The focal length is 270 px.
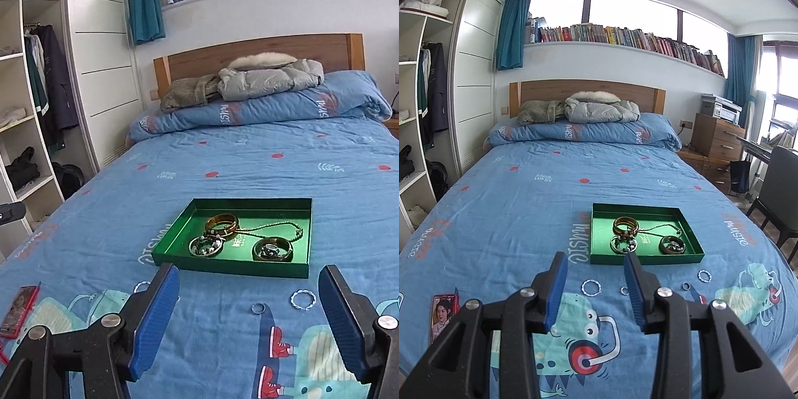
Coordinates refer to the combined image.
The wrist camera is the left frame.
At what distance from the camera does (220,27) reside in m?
1.694

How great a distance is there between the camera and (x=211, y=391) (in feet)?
0.929

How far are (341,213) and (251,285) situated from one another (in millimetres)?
284

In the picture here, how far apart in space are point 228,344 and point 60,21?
1.917 metres

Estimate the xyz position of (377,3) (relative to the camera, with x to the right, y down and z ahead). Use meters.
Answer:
(1.169, -1.421, 1.202)

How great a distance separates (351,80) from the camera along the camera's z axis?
4.185 feet

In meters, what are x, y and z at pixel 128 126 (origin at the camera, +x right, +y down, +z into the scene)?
(-0.580, -0.569, 2.036)

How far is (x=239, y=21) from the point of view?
1.625 m

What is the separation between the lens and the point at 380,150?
82.8 cm

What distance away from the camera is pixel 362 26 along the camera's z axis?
1.339 m

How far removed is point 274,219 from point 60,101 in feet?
4.831

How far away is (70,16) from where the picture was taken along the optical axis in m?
1.296

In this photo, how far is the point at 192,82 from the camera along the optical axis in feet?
5.131

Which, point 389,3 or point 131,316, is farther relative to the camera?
point 389,3

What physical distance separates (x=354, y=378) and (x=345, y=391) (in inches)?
0.86

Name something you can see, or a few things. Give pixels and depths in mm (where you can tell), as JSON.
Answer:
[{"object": "green tray", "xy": [178, 234], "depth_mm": 613}, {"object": "chain necklace", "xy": [277, 226]}, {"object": "red phone", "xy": [18, 311]}]

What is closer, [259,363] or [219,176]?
[259,363]

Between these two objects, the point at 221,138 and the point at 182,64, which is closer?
the point at 221,138
